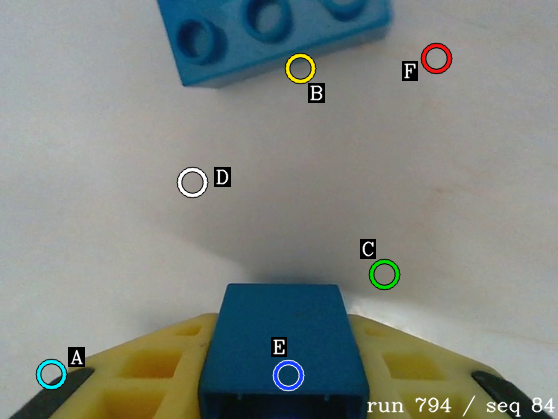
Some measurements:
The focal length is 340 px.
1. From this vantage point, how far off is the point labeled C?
0.100 m.
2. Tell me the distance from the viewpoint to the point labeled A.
0.149 m.
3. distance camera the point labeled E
0.062 m.
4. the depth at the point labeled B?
0.088 m.
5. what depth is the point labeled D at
0.105 m.
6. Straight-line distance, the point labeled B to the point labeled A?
0.164 m.
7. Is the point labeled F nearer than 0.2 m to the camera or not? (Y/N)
Y.
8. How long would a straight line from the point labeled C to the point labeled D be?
0.064 m.
